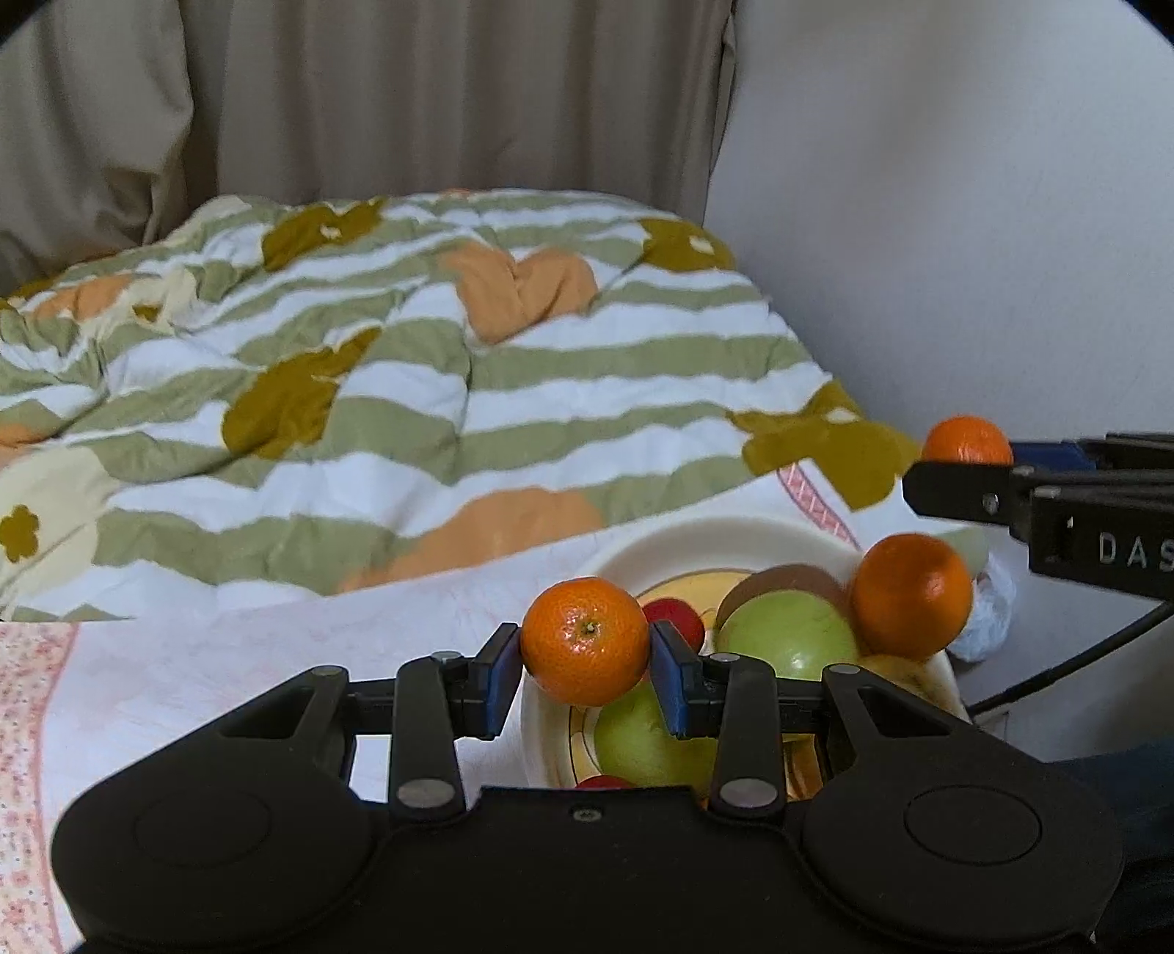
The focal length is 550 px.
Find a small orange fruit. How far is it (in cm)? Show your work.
Pixel: (585, 630)
Opposite edges: (585, 577), (585, 707)
Size in pixels = 707 - 577 = 130 px
True size ≈ 3.5 cm
Distance = focal length · true size / size in pixels = 550 · 3.5 / 130 = 14.8 cm
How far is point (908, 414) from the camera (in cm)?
74.7
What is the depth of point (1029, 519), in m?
0.10
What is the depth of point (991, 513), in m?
0.12
